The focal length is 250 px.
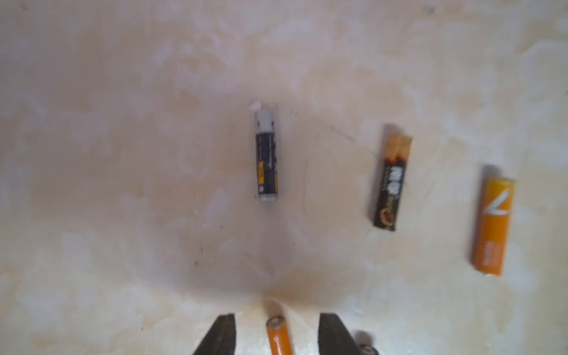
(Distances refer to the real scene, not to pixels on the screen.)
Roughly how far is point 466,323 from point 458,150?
0.268 ft

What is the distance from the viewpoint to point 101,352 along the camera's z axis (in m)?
0.129

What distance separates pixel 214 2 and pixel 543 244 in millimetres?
205

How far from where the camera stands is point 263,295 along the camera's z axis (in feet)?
0.420

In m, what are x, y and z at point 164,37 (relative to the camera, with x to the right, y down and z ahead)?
(-0.066, -0.071, 0.136)

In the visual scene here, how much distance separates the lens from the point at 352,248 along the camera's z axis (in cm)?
12.8

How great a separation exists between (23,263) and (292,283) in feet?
0.499

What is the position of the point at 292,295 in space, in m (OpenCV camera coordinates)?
(0.004, 0.058, 0.128)

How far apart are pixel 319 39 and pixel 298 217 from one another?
0.289 feet

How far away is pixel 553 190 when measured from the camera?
0.127 meters

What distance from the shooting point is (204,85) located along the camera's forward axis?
13.4 centimetres

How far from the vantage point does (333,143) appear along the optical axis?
0.429 feet

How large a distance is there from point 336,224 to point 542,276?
0.103 metres

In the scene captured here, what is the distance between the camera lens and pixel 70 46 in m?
0.137

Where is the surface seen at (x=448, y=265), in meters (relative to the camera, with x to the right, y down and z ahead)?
(0.083, 0.042, 0.126)

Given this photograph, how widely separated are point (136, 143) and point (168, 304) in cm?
8.4

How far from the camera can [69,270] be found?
0.432 ft

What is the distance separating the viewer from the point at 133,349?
0.129m
